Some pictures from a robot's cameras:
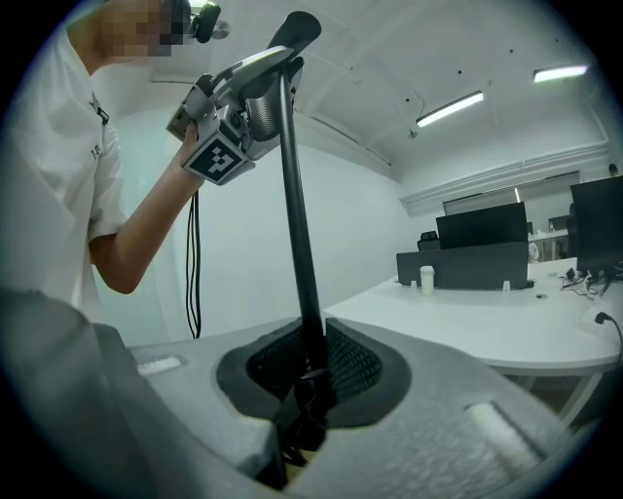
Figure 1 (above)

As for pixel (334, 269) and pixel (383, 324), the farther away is pixel (334, 269).
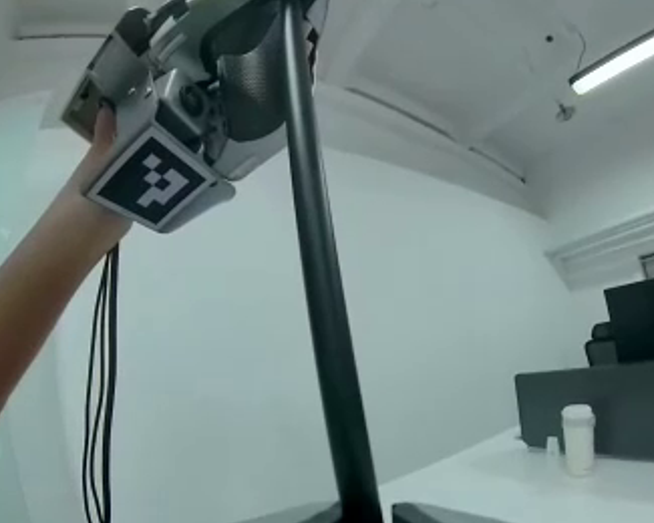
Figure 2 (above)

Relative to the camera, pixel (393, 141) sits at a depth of 2.74 m.
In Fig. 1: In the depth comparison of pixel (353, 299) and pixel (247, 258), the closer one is pixel (353, 299).
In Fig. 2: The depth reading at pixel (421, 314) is 1.86 m.
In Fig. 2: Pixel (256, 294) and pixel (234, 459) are 0.78 m apart.
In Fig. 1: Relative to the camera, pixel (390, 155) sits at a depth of 3.43 m.
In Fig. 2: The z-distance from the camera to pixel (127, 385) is 1.10 m.
